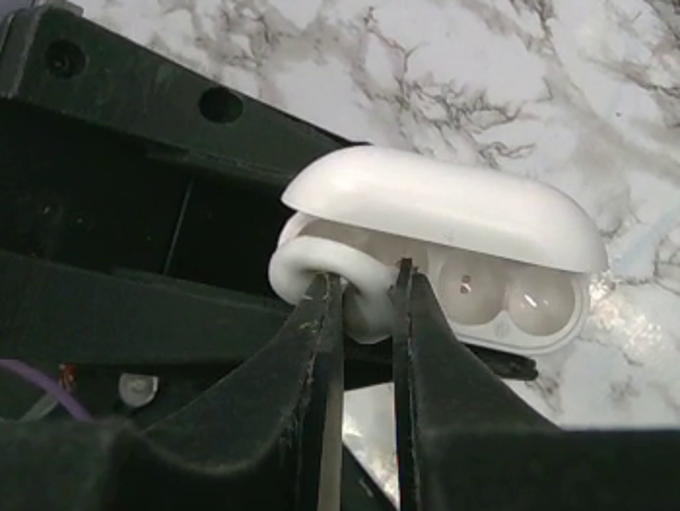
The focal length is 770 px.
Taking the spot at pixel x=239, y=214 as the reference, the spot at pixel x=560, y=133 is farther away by 27.9 centimetres.
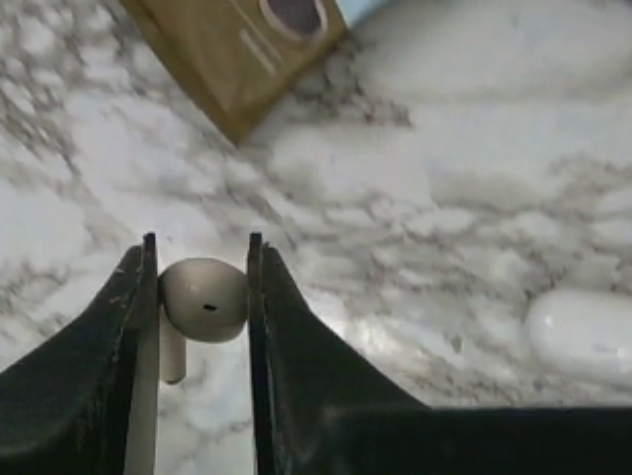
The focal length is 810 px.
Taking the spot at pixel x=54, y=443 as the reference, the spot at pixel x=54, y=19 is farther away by 44.5 centimetres.
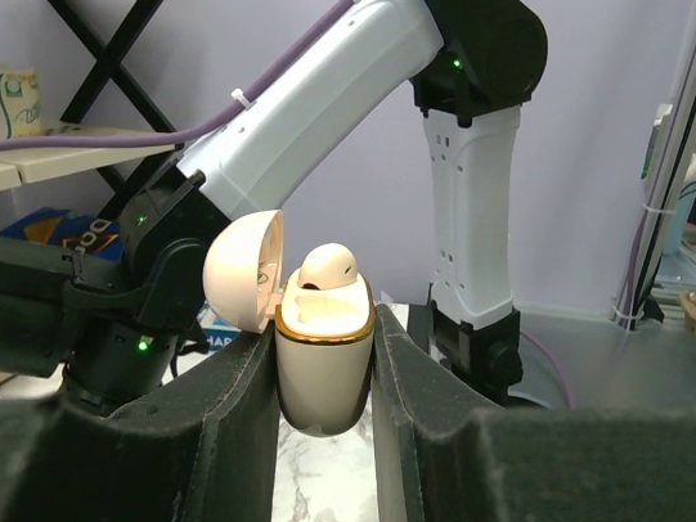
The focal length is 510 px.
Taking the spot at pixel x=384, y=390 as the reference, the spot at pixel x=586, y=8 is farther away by 56.4 centimetres.
